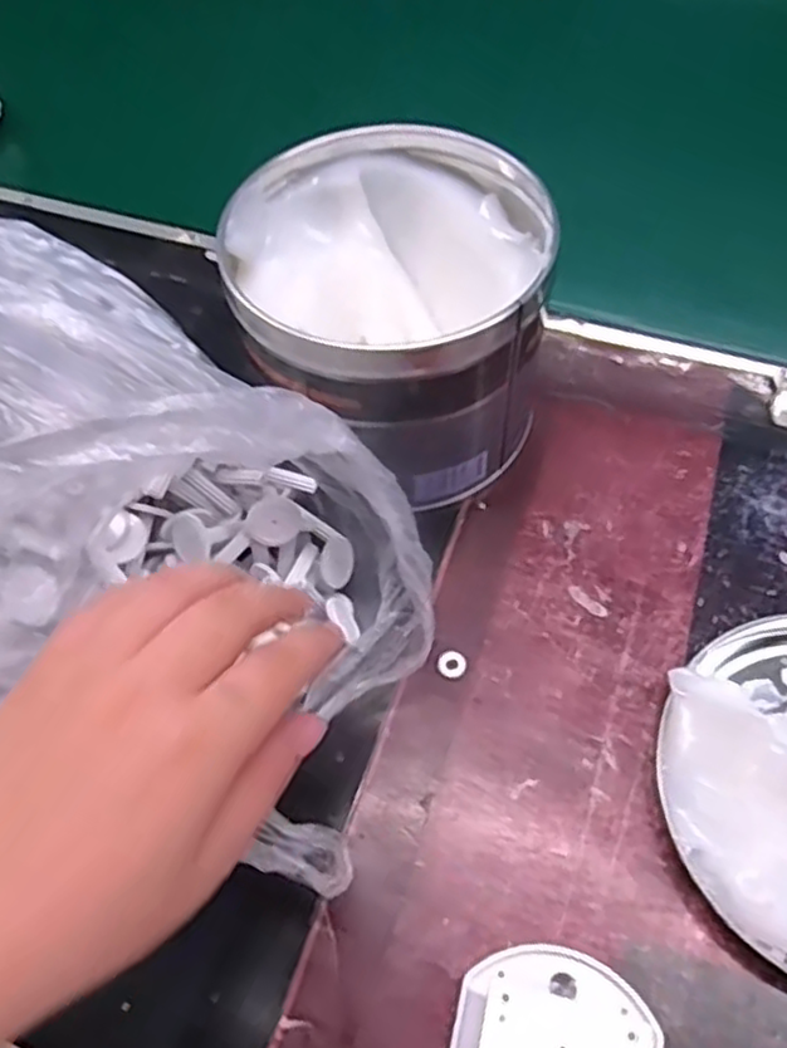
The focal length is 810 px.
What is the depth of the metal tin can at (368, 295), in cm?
34.8
